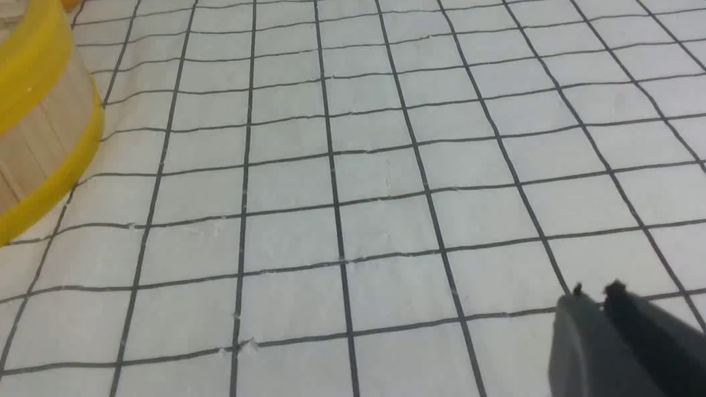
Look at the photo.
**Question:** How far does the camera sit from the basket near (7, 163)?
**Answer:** About 30.1cm

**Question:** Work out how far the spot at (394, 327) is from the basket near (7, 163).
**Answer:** About 20.5cm

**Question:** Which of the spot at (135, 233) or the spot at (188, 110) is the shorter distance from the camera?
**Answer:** The spot at (135, 233)

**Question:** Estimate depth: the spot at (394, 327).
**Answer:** About 25.9cm

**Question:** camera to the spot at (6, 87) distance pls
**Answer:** About 28.9cm

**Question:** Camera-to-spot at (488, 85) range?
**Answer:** About 38.2cm

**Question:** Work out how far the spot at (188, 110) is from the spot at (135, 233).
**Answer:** About 10.6cm

